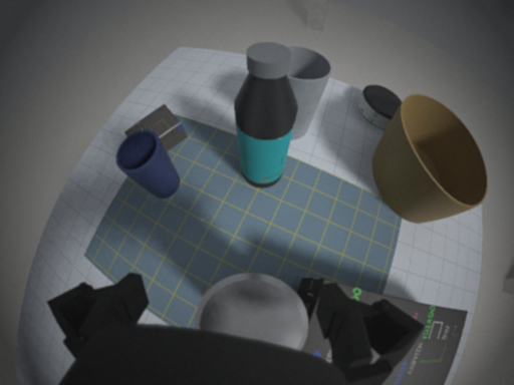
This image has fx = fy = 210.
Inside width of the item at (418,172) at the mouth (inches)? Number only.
6.3

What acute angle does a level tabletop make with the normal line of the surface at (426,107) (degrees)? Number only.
3

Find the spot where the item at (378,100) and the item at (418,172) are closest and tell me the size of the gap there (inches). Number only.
0.5

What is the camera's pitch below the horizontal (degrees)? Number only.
68

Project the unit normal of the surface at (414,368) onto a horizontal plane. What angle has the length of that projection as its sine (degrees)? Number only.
0

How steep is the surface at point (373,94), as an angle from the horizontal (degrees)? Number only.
0

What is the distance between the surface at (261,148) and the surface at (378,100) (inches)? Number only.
9.8

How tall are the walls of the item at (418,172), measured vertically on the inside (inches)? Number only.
3.7

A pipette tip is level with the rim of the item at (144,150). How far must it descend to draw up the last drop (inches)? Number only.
3.0

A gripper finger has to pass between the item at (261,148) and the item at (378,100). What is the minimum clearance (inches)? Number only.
6.9

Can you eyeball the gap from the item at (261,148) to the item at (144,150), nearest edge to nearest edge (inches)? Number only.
3.1

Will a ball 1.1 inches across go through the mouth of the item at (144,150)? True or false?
True

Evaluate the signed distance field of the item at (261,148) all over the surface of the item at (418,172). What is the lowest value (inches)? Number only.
4.8

